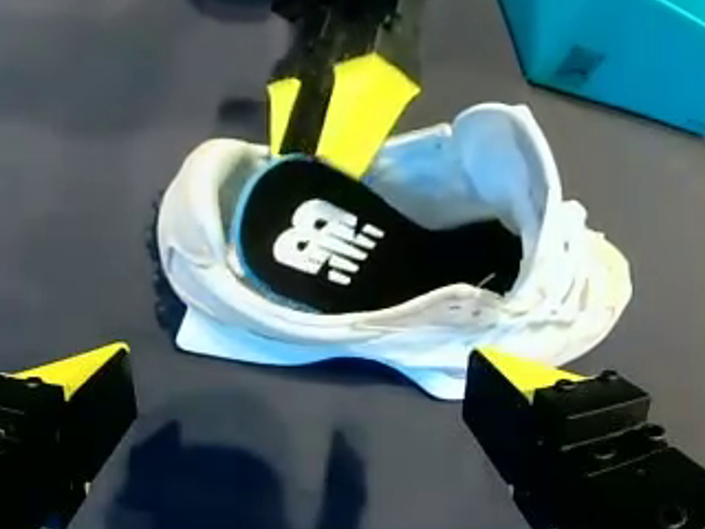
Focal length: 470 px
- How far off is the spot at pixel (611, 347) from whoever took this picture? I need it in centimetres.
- 31.4 centimetres
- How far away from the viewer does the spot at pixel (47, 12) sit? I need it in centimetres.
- 30.3 centimetres
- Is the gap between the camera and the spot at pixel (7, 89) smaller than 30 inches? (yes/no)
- yes
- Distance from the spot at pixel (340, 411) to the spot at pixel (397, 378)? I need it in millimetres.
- 39 millimetres
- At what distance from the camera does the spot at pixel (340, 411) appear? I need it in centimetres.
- 25.6 centimetres
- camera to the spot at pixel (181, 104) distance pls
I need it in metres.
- 0.301 metres
